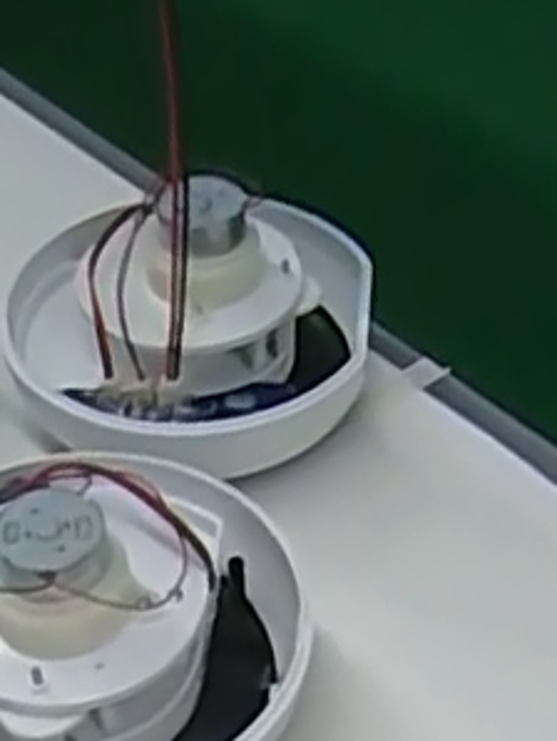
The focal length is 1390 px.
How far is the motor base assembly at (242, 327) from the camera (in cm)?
39.3
